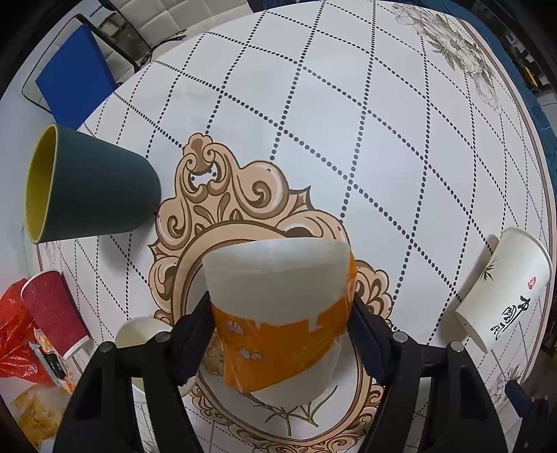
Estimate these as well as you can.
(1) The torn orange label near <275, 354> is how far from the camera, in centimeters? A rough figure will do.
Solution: roughly 8 cm
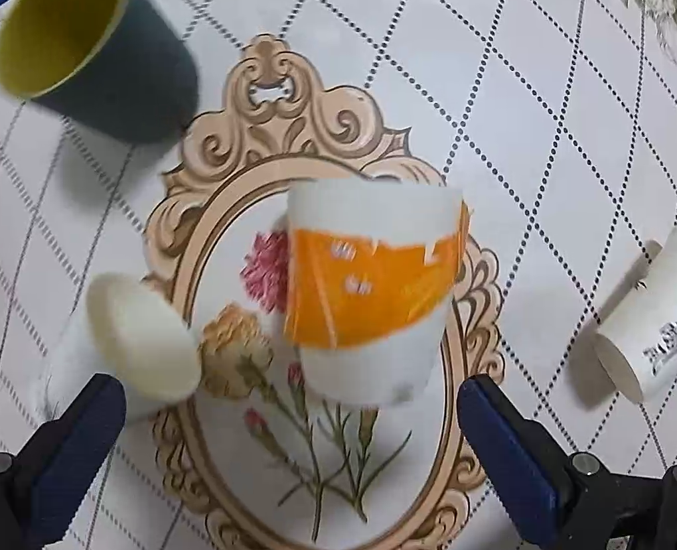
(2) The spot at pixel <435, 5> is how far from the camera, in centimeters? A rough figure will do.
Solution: roughly 22 cm
